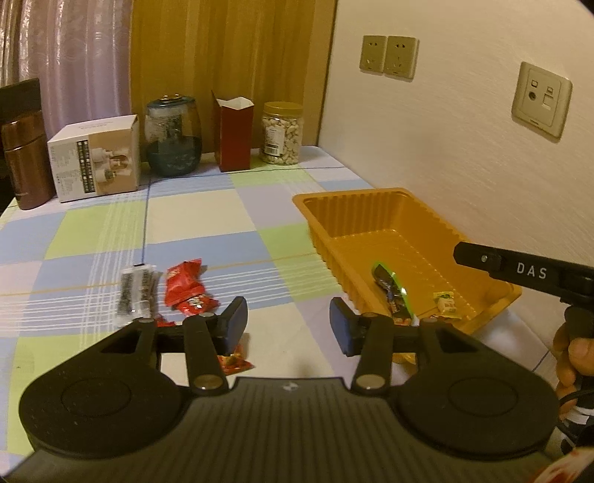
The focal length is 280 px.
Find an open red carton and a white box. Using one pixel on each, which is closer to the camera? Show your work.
Open red carton: pixel (235, 134), depth ≈ 54.1 cm
White box: pixel (97, 159), depth ≈ 42.2 cm
Comparison: 42.2 < 54.1
Closer: white box
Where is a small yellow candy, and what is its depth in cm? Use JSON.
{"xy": [447, 304], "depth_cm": 30.4}
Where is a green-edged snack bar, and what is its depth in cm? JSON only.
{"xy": [391, 294], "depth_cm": 29.8}
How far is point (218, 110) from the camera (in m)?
0.522
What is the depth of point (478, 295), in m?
0.306
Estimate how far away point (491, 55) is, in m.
0.263
